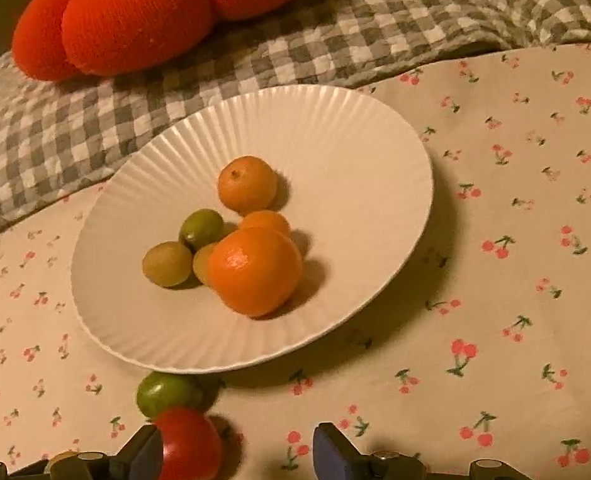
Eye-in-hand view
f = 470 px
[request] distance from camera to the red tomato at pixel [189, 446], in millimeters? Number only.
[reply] 181
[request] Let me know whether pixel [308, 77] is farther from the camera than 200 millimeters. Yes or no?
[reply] Yes
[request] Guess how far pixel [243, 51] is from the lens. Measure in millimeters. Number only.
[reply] 367
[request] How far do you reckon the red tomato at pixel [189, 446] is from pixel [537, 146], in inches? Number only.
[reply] 10.5
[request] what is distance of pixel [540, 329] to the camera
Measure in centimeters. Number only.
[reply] 19.3
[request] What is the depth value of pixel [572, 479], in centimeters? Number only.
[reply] 14.6
